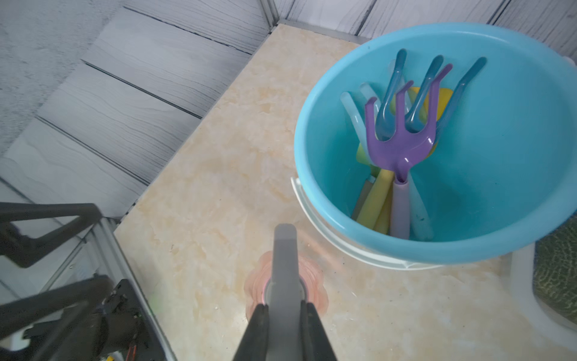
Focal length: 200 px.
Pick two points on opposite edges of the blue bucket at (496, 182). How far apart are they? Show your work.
Real size ≈ 20.7 cm
Edge pixels: (435, 24), (435, 263)
Size in the image = 263 - 24 = 239 px
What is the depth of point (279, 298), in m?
0.083
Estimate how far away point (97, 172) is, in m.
0.513
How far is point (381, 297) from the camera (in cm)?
29.4
